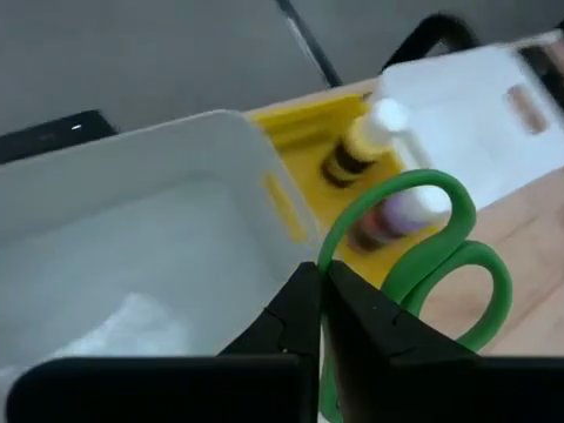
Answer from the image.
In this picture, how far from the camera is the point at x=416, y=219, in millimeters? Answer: 252 millimeters
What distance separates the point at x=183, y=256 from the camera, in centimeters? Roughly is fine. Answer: 28 centimeters
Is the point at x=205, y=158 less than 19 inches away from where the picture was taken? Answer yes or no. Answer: yes
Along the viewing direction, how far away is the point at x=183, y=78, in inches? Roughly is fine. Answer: 56 inches
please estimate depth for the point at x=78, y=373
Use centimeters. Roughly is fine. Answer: 3 centimeters
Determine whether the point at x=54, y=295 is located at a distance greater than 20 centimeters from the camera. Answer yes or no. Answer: yes
